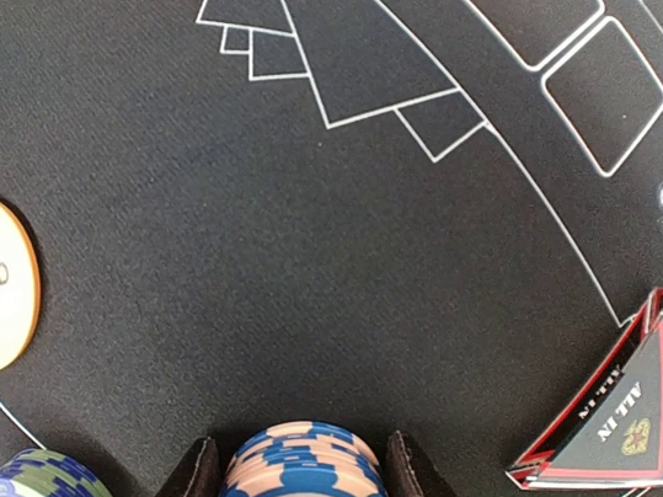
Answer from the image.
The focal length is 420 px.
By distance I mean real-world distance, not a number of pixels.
distance from pixel x=349, y=316 to pixel x=23, y=191 is roughly 3.4 inches
In this image, the depth of pixel x=182, y=320 is roughly 3.6 inches.
The estimated depth of pixel x=23, y=191 from the camera is 3.4 inches.
In this image, the depth of pixel x=397, y=222 is roughly 3.7 inches.
Pixel x=349, y=316 lies at roughly 3.7 inches from the camera.
The camera sees pixel x=477, y=124 at a depth of 3.8 inches.
In this image, the depth of pixel x=502, y=215 is roughly 3.8 inches.
